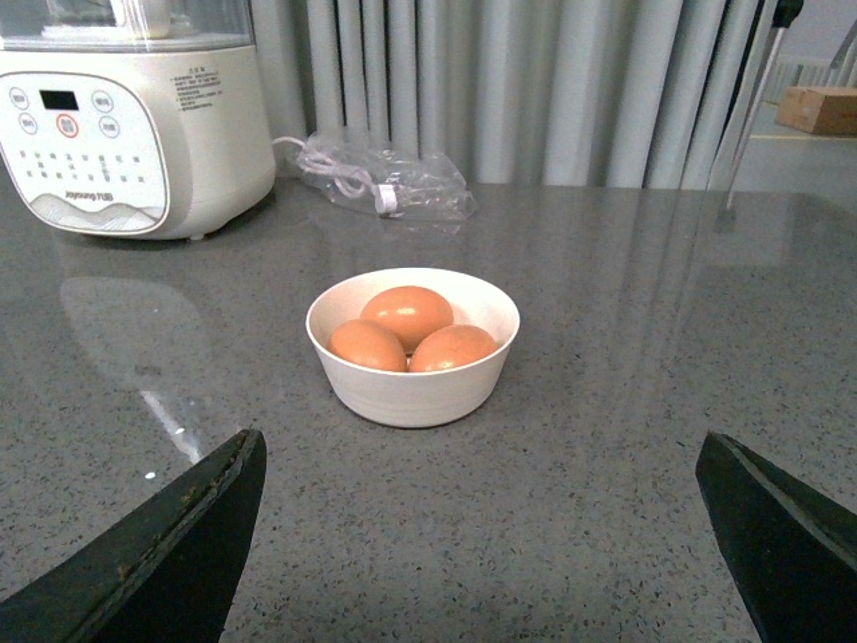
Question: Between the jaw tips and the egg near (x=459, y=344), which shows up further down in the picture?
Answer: the jaw tips

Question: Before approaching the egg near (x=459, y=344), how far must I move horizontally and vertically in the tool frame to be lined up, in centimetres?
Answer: 0.7 to the right and 7.8 down

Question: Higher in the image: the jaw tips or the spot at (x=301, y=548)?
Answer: the jaw tips

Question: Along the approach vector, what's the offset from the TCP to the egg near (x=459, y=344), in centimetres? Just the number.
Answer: 16.2

